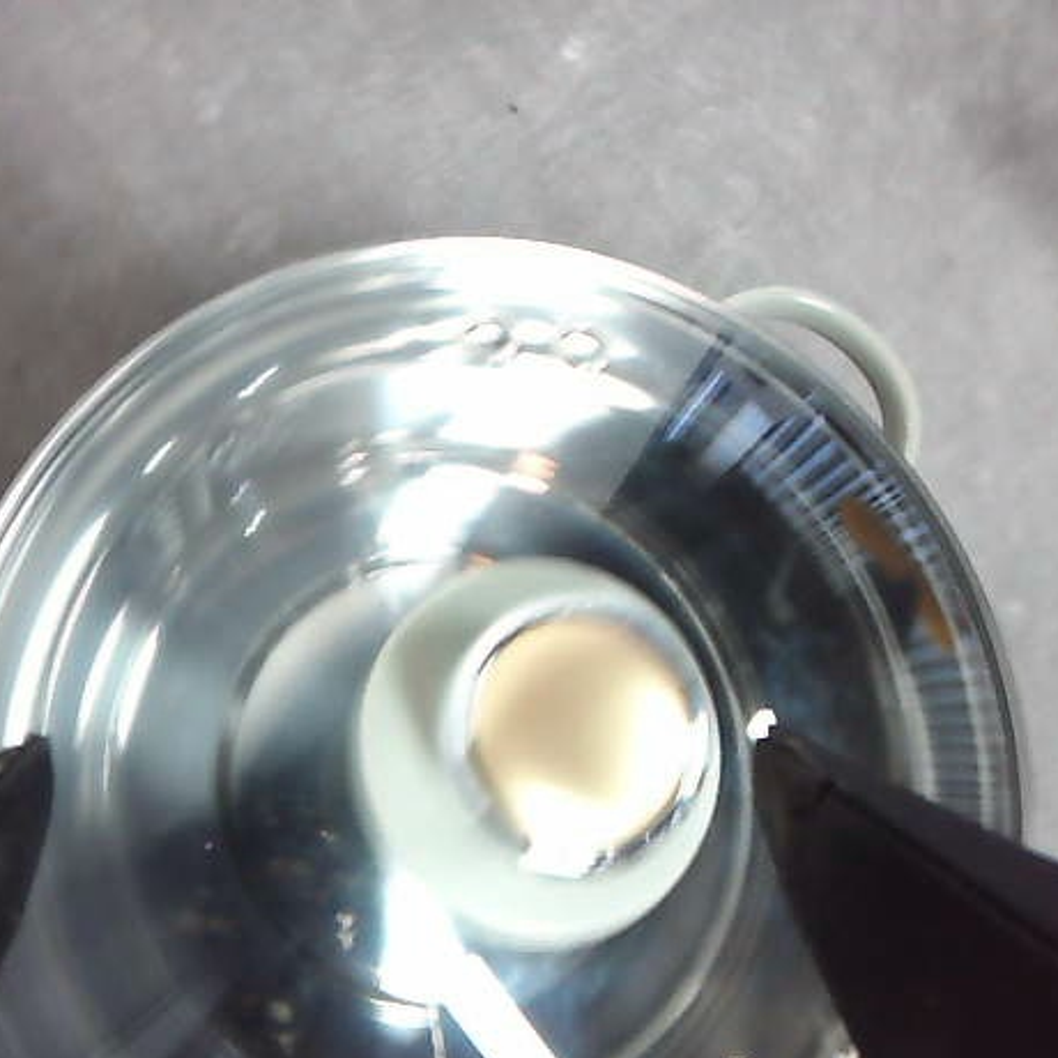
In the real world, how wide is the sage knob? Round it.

7 centimetres

